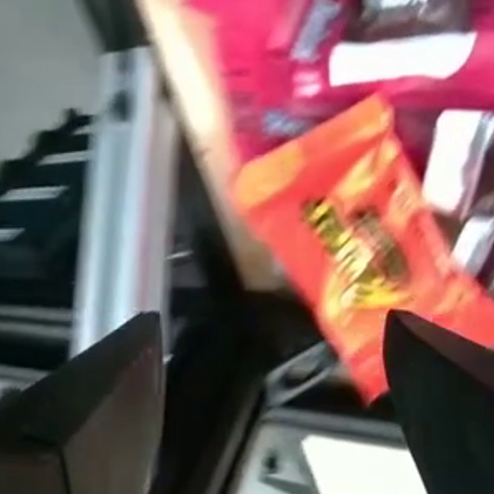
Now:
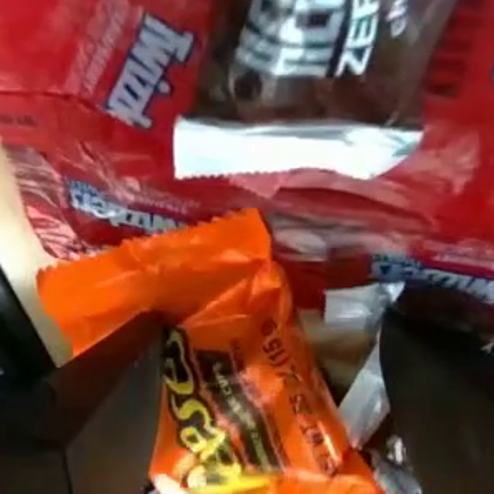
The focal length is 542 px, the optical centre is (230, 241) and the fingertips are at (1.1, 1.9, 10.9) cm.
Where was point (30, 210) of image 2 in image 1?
[240, 138]
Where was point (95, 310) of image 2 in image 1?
[272, 193]
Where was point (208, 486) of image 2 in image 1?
[358, 296]
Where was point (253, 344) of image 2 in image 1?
[384, 198]
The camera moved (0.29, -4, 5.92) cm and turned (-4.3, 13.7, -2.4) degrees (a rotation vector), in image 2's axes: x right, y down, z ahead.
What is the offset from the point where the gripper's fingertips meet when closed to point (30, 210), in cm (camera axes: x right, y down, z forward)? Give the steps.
Match in image 1: (240, 138)
Lens distortion: small
Corrected for the turn = (240, 138) rotated by (4.3, -13.7, 2.4) degrees = (113, 90)
Shift in y = 90 − 210 = -120 px
Pixels from centre = 90 − 241 = -151 px
Depth = (focal length × move down − pixels from centre × move ahead) ÷ shift = (542 × (-4) − (-151) × 5.92) ÷ (-120) = (-2168 − (-893.92)) ÷ (-120) = -1274.08 ÷ (-120) = 10.6 cm
Right of the camera = (x − centre x) × depth ÷ focal length = (30 − 230) × 10.6 ÷ 542 = -3.9 cm
Down from the camera = (y − centre y) × depth ÷ focal length = (210 − 241) × 10.6 ÷ 542 = -0.6 cm
From the fingertips = (right, down, depth) − fingertips = (-3.9, -0.6, 10.6) − (1.1, 1.9, 10.9) = (-5.0, -2.5, -0.3) cm
Is that point where the fingertips would close? no
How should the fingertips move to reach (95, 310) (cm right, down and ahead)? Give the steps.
Match in image 1: (272, 193)
Lens distortion: small
Corrected for the turn = (272, 193) rotated by (4.3, -13.7, 2.4) degrees = (144, 150)
Shift in y = 150 − 310 = -160 px
Pixels from centre = 150 − 241 = -91 px
Depth = (focal length × move down − pixels from centre × move ahead) ÷ shift = (542 × (-4) − (-91) × 5.92) ÷ (-160) = (-2168 − (-538.72)) ÷ (-160) = -1629.28 ÷ (-160) = 10.2 cm
Right of the camera = (x − centre x) × depth ÷ focal length = (95 − 230) × 10.2 ÷ 542 = -2.5 cm
Down from the camera = (y − centre y) × depth ÷ focal length = (310 − 241) × 10.2 ÷ 542 = 1.3 cm
From the fingertips = (right, down, depth) − fingertips = (-2.5, 1.3, 10.2) − (1.1, 1.9, 10.9) = (-3.6, -0.6, -0.7) cm
Is that point where the fingertips would close? maybe
